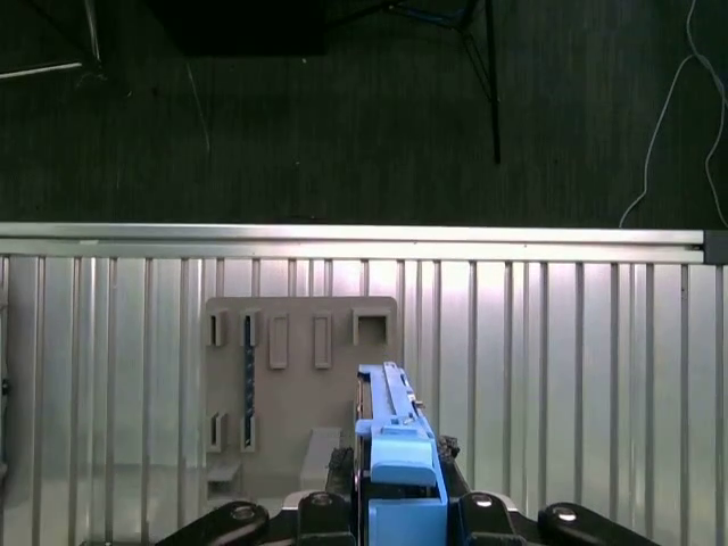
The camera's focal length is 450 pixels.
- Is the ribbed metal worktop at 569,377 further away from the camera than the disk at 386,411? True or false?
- True
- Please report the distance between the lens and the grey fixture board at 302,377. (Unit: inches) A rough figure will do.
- 19 inches
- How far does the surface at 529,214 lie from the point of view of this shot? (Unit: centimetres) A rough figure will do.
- 128 centimetres
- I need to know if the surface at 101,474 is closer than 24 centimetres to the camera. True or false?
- False
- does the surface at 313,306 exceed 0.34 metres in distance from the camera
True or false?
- True
